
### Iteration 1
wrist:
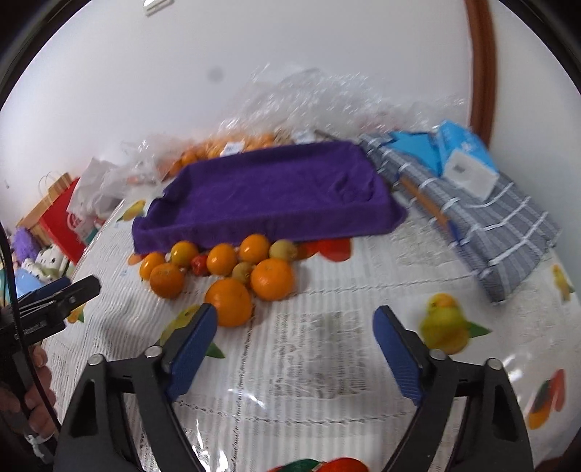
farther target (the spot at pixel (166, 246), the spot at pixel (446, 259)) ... The spot at pixel (166, 246)
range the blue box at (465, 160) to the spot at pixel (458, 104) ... 364 mm

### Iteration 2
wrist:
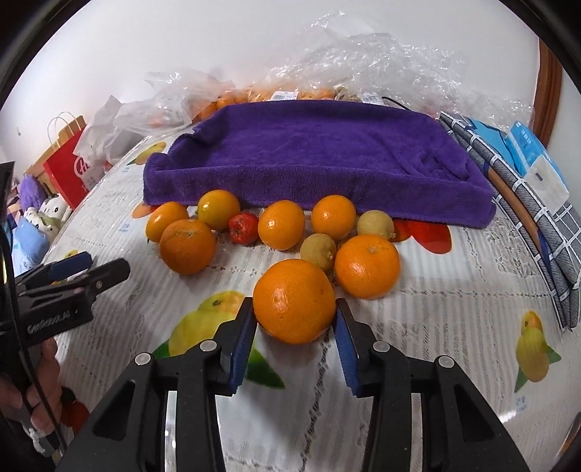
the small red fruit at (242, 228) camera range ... 158 mm
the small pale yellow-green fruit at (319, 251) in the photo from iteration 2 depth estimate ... 137 mm
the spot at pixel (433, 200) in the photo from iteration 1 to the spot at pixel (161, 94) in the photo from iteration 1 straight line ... 671 mm
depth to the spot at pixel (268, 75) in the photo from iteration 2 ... 367 mm
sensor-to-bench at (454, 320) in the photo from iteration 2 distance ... 116 mm
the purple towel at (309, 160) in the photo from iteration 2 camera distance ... 226 mm
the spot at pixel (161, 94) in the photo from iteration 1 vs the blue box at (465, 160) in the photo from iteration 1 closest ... The blue box at (465, 160) in the photo from iteration 1
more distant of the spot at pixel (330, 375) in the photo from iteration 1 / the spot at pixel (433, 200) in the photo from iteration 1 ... The spot at pixel (433, 200) in the photo from iteration 1
